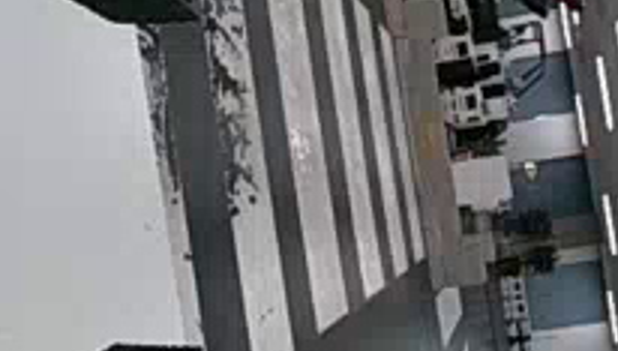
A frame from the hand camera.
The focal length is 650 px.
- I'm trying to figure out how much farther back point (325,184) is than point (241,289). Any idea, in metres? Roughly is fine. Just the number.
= 1.2
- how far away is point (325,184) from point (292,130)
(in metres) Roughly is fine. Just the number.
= 0.5
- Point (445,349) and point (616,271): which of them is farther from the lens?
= point (616,271)
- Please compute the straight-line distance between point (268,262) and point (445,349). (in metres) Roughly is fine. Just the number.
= 4.4
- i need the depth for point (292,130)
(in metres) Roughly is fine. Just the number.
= 3.3
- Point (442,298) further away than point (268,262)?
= Yes.
